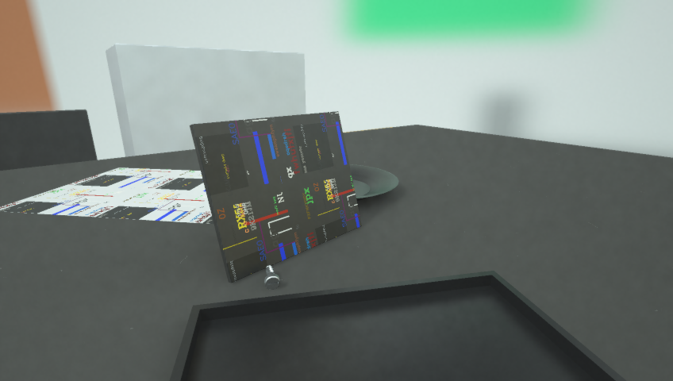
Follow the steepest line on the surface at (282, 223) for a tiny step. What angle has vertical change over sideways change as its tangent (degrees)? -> 73 deg
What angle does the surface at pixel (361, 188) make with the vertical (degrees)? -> 90 deg
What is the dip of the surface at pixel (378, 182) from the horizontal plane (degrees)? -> 21 deg
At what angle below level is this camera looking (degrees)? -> 18 deg
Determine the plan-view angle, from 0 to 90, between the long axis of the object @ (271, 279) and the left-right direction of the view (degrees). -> 73 deg
